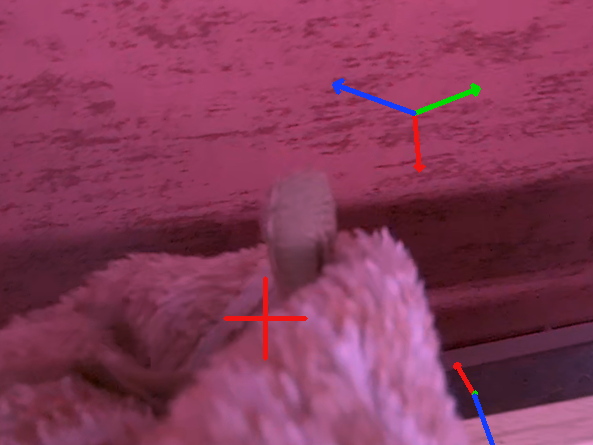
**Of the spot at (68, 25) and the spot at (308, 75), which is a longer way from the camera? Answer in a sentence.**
The spot at (308, 75) sits farther back.

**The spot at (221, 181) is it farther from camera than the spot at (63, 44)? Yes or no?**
yes

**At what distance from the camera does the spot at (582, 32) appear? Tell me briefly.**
About 40.0 centimeters.

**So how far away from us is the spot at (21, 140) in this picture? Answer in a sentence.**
It's about 31.9 centimeters away.

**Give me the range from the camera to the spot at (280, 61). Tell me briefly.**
Around 33.9 centimeters.

